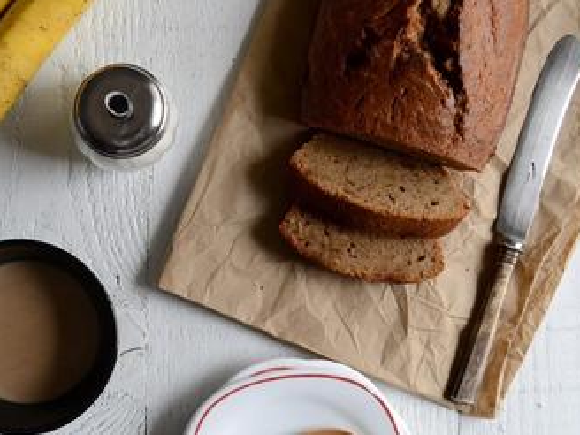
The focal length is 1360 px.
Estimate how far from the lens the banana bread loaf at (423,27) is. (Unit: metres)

0.762m.

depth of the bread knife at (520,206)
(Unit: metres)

0.801m.

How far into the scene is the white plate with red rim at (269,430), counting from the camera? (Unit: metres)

0.801m.

